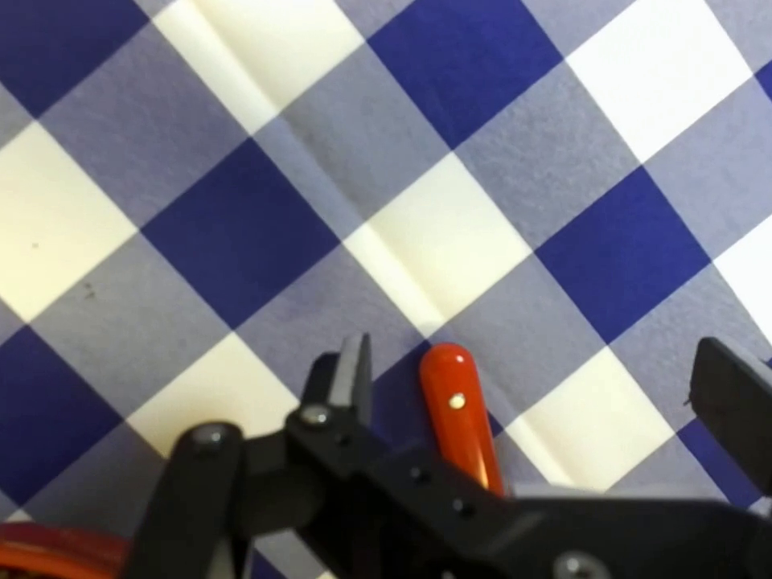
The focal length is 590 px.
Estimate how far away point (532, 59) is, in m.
0.177
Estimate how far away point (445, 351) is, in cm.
17.9
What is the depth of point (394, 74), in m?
0.174
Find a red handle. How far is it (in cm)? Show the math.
Location: (448, 371)
Opposite edges: (434, 428), (487, 415)
Size in the image = √((487 − 434)² + (428 − 415)²) = 55 px
Actual size ≈ 1.7 cm
Depth = focal length × actual size / size in the image = 590 × 1.7 / 55 = 18.2 cm
